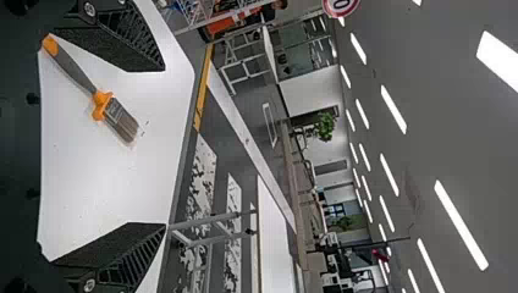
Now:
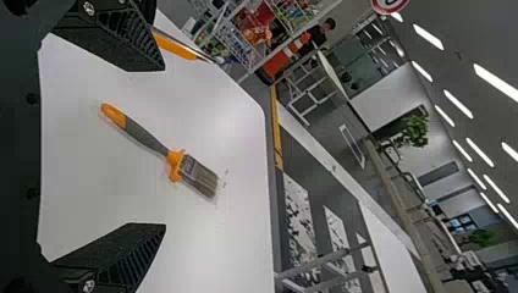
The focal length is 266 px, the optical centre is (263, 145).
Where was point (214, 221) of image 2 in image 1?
[127, 163]
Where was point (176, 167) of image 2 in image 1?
[101, 108]
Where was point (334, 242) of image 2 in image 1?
[228, 206]
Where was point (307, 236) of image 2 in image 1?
[205, 196]
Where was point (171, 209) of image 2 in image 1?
[90, 145]
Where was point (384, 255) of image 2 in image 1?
[265, 226]
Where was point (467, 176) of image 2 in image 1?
[351, 174]
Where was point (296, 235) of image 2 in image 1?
[195, 193]
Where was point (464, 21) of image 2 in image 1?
[387, 47]
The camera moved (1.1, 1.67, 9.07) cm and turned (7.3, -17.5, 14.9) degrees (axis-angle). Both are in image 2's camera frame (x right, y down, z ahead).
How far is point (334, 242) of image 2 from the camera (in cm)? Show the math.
In image 1: (228, 206)
Lens distortion: small
With the camera's turn undone = (228, 206) rotated by (-7.3, 17.5, -14.9) degrees = (332, 241)
Parallax in x = 332 - 334 = -2 px, too small to triangulate
Estimated depth: about 262.6 cm
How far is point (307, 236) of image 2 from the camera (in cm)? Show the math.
In image 1: (205, 196)
Lens distortion: small
With the camera's turn undone = (205, 196) rotated by (-7.3, 17.5, -14.9) degrees = (306, 234)
Parallax in y = 234 - 236 = -2 px, too small to triangulate
Estimated depth: about 226.6 cm
